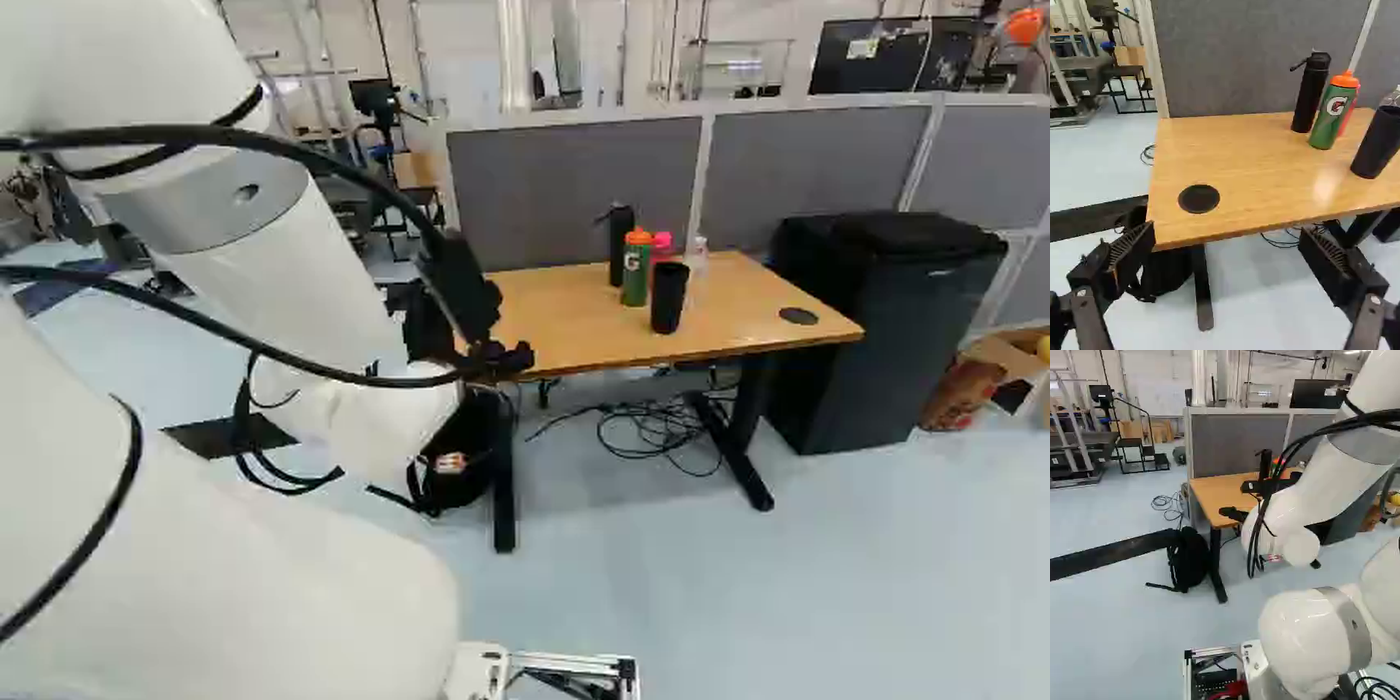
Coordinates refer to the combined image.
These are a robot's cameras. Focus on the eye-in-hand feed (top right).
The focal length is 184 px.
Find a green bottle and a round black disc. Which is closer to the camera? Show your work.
Green bottle: pixel (1329, 118), depth ~ 54.6 cm
Round black disc: pixel (1198, 198), depth ~ 41.4 cm
Depths: 41.4 < 54.6
Closer to the camera: round black disc
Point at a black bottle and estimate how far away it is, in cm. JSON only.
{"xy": [1311, 95], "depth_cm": 61.8}
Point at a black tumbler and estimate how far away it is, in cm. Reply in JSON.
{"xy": [1386, 142], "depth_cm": 42.1}
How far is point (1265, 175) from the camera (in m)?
0.491
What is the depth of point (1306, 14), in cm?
67.5
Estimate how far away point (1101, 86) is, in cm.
224.3
